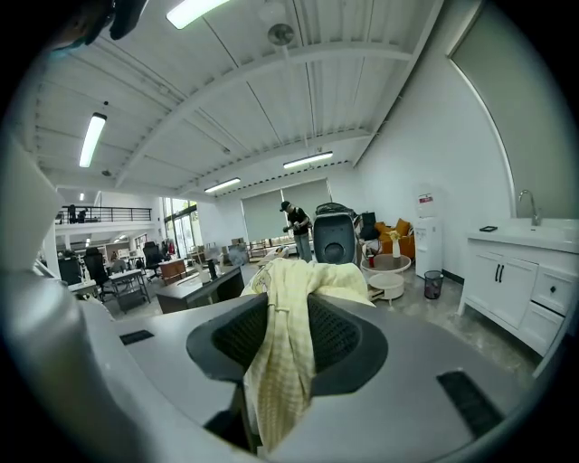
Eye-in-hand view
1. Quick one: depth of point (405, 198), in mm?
2006 mm
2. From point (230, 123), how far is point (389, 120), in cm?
275.0 cm
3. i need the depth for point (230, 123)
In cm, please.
174.3 cm
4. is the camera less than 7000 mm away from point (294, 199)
yes
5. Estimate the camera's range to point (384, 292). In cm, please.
129.1 cm
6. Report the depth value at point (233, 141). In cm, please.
222.2 cm
